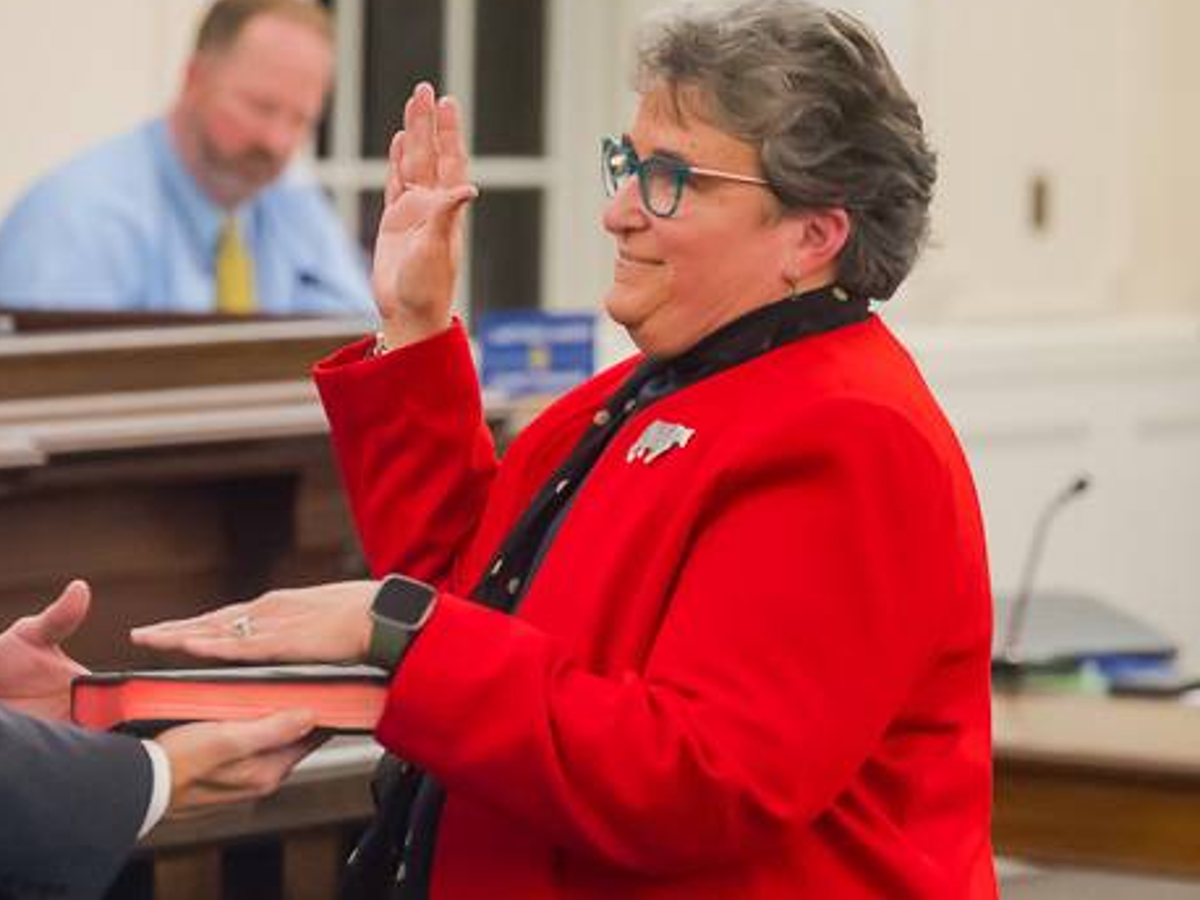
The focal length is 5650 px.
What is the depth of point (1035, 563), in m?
6.68
